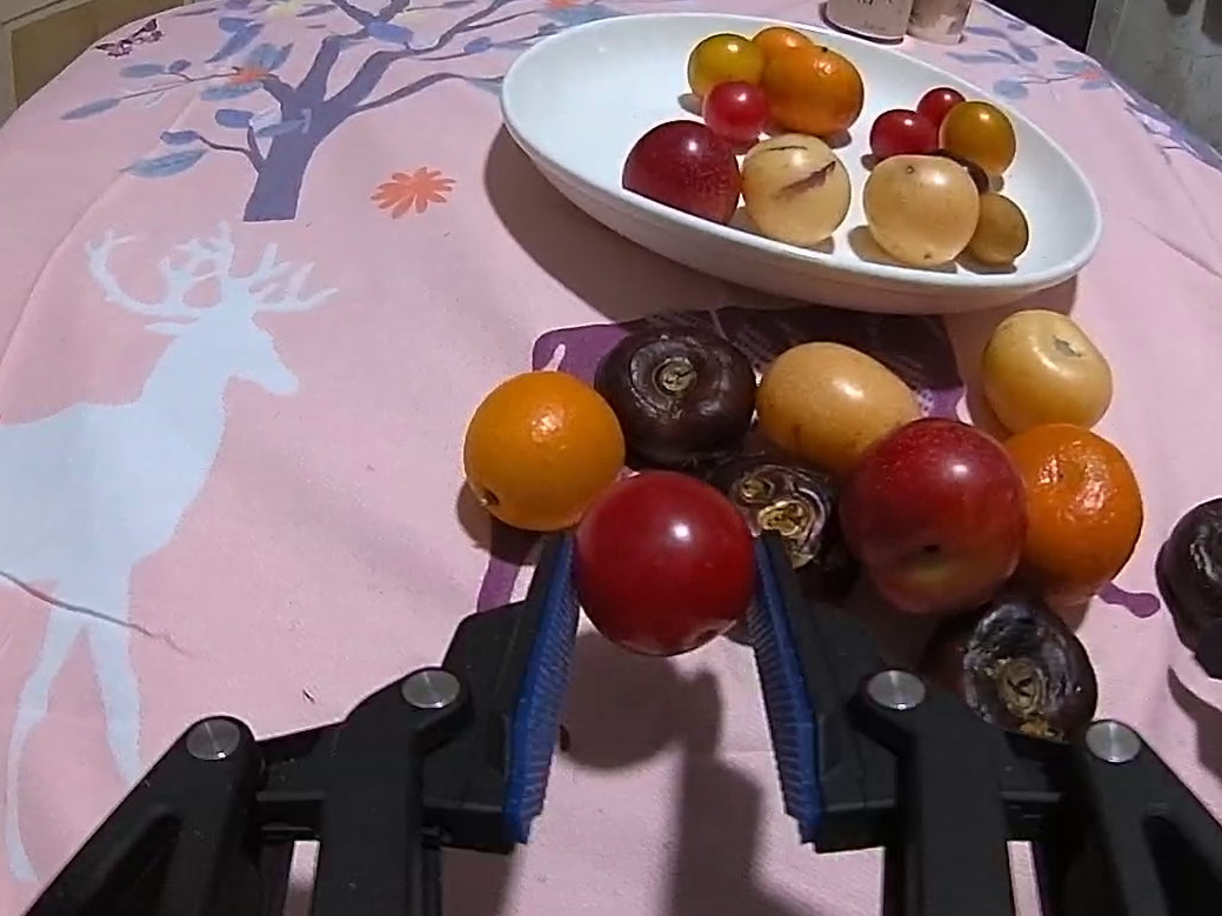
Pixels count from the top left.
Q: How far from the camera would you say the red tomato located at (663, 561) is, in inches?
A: 4.1 in
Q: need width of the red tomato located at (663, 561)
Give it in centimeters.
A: 2.8 cm
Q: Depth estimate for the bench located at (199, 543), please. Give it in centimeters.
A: 14.7 cm
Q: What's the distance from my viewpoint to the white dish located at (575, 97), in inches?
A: 11.9 in
